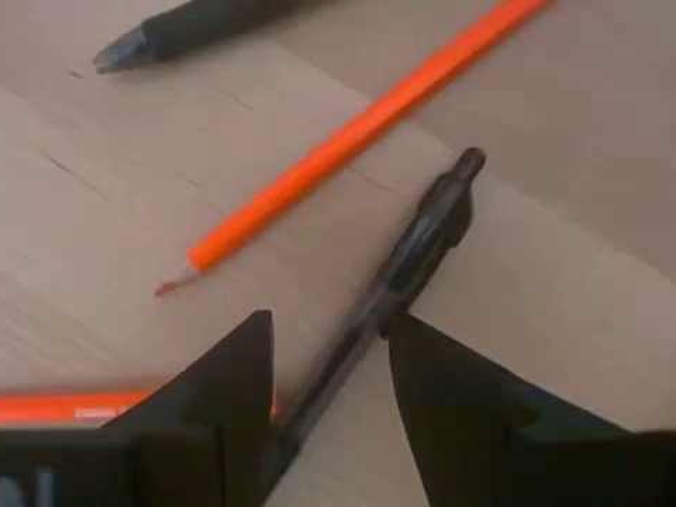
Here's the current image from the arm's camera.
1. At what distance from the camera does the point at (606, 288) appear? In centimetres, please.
13 centimeters
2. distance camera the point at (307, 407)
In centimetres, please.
13 centimeters
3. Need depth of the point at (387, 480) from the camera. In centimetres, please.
13 centimeters
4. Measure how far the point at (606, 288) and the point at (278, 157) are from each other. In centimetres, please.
9 centimeters
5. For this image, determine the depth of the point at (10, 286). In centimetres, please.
13 centimeters
